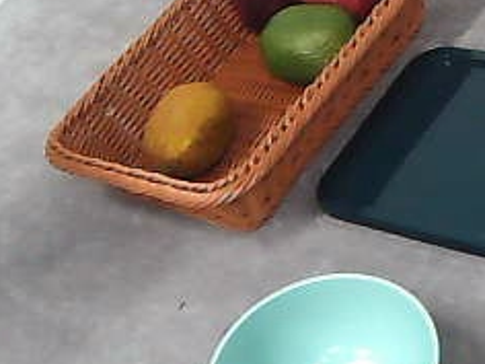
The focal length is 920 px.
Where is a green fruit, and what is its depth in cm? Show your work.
Position in the image: (303, 38)
Opposite edges: (271, 72), (332, 5)
Size in pixels = sqrt((332 - 271)^2 + (72 - 5)^2) = 91 px
Actual size ≈ 6.2 cm
Depth = focal length * actual size / size in pixels = 920 * 6.2 / 91 = 62.7 cm
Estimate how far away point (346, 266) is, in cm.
56.8
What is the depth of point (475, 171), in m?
0.573
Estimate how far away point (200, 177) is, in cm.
65.1
